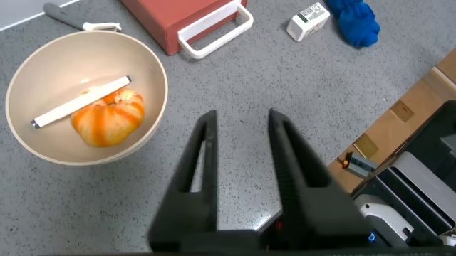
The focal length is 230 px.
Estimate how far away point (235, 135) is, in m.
0.407
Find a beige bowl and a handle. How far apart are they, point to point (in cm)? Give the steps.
Beige bowl: pixel (86, 59), depth: about 36.0 cm
Handle: pixel (225, 11), depth: about 43.4 cm
Offset in the image plane: about 24.7 cm
Depth offset = 43.4 - 36.0 = 7.4 cm
Straight-line distance = sqrt(offset in the image plane^2 + depth offset^2) = sqrt(24.7^2 + 7.4^2) = 25.8 cm
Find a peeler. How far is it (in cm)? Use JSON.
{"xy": [54, 11], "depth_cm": 42.7}
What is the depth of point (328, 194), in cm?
7.6
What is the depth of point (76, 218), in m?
0.334
